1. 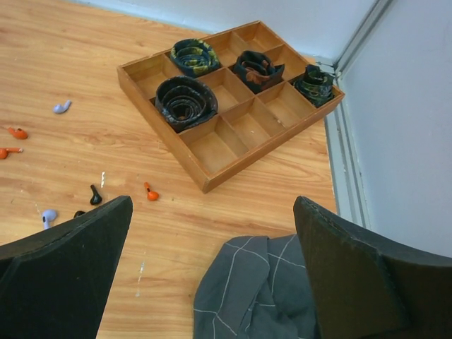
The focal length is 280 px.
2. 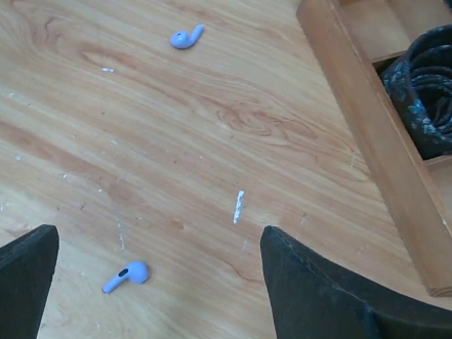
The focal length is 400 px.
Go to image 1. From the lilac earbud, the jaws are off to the right as seen in the photo.
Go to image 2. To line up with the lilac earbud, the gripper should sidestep left.
